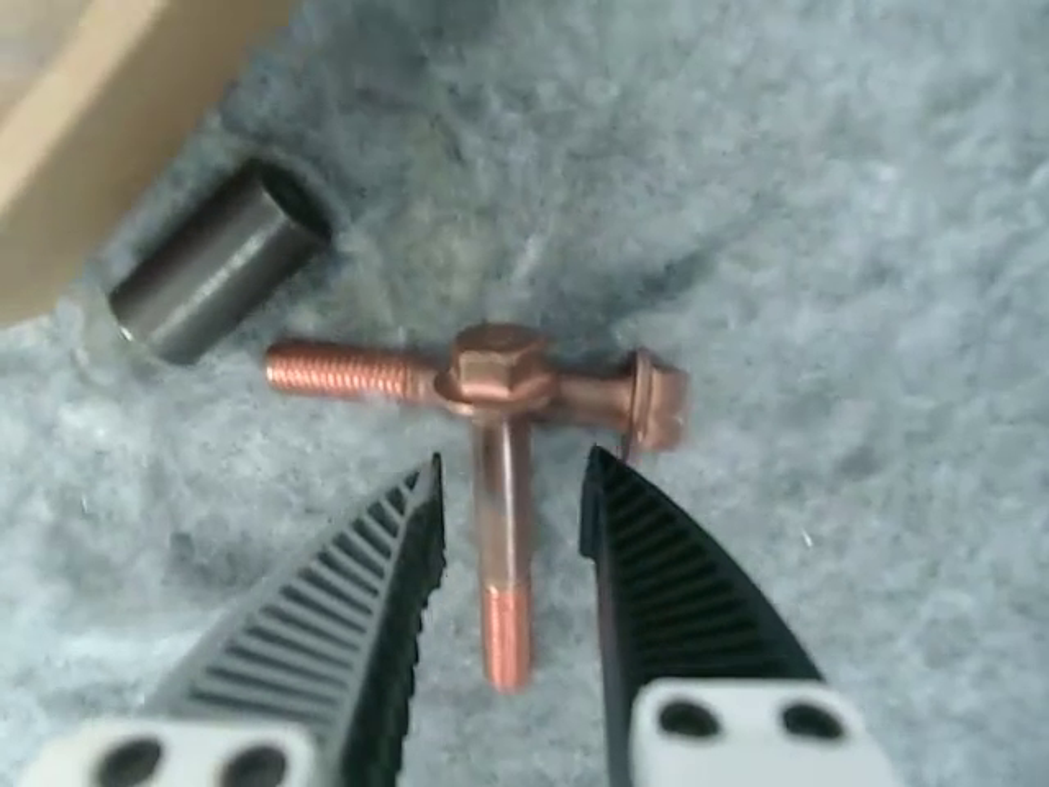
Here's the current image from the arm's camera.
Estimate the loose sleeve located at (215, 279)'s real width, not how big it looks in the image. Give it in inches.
0.8
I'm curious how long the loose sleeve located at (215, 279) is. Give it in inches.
1.5
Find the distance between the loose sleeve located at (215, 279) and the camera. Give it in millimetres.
119
